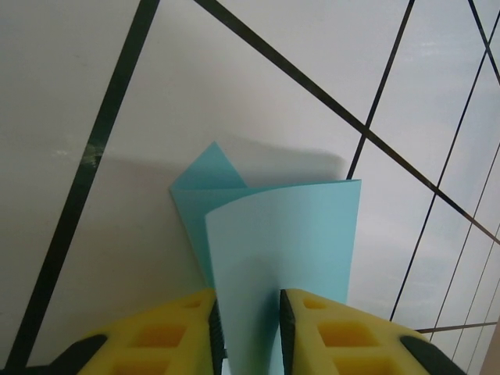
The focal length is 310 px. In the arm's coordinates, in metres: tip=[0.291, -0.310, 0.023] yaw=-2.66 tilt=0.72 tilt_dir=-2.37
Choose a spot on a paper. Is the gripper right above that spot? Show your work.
Paper: pixel (285, 235)
Where the gripper would land: (253, 301)
Error right in the image ≈ 0.014 m
Error up in the image ≈ 0.018 m
Image right, in the arm's axes = (cos(yaw), sin(yaw)) = (cos(-2.66), sin(-2.66)) = (-0.886, -0.463)
Image up, in the arm's axes = (-sin(yaw), cos(yaw)) = (0.463, -0.886)
Move = error right × image right + error up × image up = 0.014 × (-0.886, -0.463) + 0.018 × (0.463, -0.886) = (-0.004, -0.022) m
New position = tip + move = (0.291, -0.310) + (-0.004, -0.022) = (0.287, -0.332) m
Distance to move = √((-0.004)² + (-0.022)²) = 0.022 m
Lined up (within 0.02 m)? 0.022 ≥ 0.02, so no
